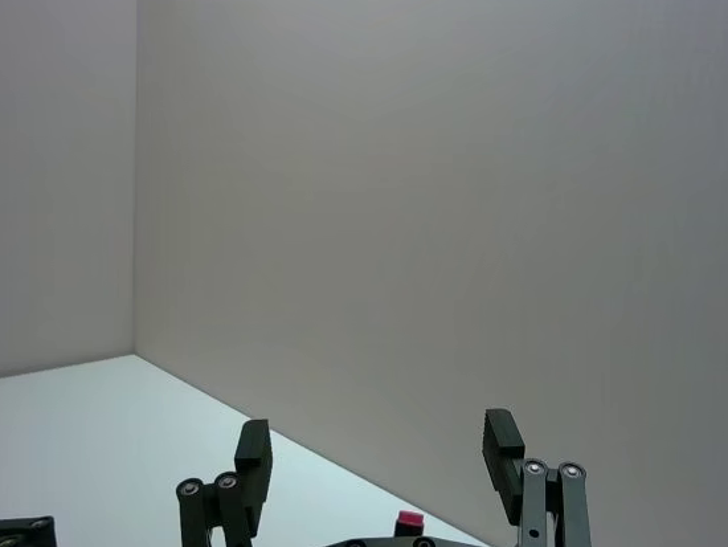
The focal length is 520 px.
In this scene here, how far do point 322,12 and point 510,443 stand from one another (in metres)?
0.501

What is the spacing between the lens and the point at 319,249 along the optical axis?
55.9 centimetres

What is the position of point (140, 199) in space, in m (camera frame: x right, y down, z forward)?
(-0.337, -0.112, 0.785)

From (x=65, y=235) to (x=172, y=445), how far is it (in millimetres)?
362

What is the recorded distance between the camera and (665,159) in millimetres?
348

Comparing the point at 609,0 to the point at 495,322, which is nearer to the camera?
the point at 609,0

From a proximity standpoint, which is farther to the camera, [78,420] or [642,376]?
[78,420]

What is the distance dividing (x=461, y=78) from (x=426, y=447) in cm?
33.3

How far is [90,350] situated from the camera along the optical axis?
783 mm

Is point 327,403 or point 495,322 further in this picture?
point 327,403

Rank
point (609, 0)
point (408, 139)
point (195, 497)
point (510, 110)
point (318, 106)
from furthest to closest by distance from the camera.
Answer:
point (318, 106) > point (408, 139) > point (510, 110) > point (609, 0) > point (195, 497)

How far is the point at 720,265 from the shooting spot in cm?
33.3

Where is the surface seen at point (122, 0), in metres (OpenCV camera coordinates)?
(-0.339, -0.383, 0.729)

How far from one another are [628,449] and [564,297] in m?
0.120

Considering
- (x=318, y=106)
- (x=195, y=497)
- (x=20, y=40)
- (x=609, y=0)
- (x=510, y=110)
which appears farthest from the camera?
(x=20, y=40)

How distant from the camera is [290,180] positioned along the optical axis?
0.578m

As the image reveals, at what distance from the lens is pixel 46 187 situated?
70.3 cm

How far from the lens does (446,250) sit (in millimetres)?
461

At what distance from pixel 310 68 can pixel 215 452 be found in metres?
0.421

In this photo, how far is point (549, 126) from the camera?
0.395 m

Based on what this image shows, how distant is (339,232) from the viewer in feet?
1.767

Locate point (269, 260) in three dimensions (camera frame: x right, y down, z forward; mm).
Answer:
(-110, -15, 610)

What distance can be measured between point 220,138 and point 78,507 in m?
0.431
